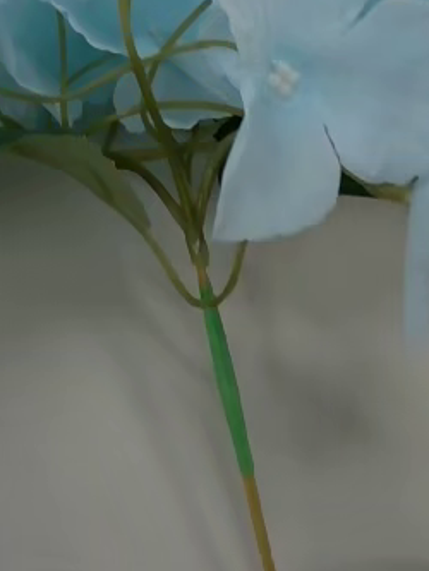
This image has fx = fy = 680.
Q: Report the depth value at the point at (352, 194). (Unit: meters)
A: roughly 0.203 m
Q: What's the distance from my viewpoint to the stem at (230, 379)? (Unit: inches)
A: roughly 7.1 in
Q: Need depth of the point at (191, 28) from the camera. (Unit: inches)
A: roughly 5.5 in
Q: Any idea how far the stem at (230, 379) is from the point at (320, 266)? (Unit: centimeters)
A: roughly 4.6 cm
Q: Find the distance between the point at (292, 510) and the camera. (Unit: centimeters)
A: roughly 18.8 cm
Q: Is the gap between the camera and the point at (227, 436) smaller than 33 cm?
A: yes
